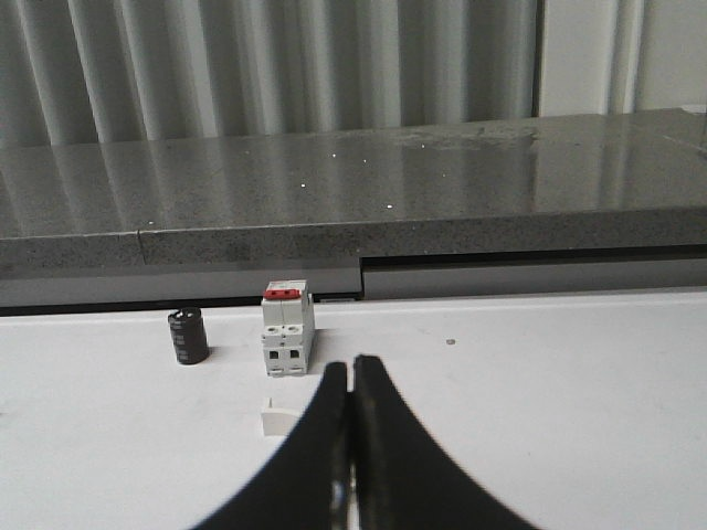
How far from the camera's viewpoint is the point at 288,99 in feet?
3.56

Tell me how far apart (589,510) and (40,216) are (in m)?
0.63

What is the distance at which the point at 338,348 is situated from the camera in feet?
1.68

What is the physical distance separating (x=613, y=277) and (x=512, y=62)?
586mm

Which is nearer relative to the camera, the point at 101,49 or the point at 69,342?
the point at 69,342

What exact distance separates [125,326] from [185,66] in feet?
2.19

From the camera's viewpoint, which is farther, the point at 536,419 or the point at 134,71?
the point at 134,71

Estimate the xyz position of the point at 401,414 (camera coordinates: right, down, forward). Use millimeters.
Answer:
(8, 26, 89)

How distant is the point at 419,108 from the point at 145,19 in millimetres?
548

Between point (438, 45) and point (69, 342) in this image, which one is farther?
point (438, 45)

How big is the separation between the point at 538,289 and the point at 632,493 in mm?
274

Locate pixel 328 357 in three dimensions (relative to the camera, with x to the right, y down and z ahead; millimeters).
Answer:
(-20, 96, 499)

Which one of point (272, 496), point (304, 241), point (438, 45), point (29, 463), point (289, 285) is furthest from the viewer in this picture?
point (438, 45)

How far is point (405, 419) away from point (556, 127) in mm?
963

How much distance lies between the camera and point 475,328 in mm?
530

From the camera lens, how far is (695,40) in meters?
0.99

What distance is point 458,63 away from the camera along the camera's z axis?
1012mm

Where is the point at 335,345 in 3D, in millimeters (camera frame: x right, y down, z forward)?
(-14, 88, 518)

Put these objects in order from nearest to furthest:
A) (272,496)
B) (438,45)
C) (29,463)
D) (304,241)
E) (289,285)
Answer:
1. (272,496)
2. (29,463)
3. (289,285)
4. (304,241)
5. (438,45)

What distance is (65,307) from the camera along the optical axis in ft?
2.08

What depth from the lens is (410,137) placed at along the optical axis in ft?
3.13

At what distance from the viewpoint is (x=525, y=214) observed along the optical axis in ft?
1.77

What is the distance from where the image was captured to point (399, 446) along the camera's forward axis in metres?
0.08
